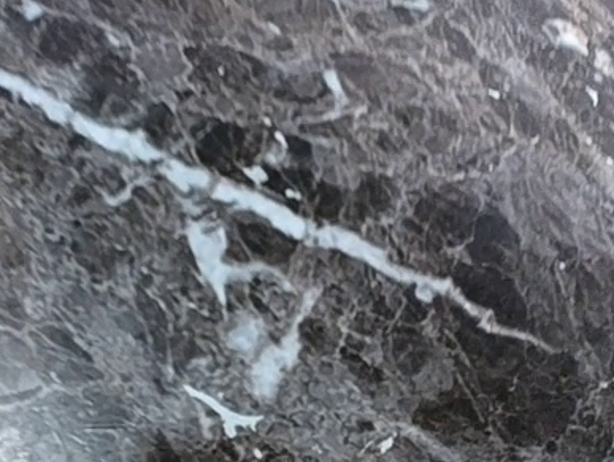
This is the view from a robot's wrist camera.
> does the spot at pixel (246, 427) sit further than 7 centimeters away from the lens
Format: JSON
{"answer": true}
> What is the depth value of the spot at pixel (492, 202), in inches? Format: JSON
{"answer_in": 5.3}
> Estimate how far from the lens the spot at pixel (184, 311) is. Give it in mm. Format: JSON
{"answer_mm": 120}
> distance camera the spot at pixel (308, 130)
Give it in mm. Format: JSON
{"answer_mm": 136}
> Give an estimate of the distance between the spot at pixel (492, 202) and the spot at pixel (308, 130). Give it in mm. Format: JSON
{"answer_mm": 51}
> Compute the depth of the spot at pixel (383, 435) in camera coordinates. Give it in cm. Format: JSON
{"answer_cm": 11.6}
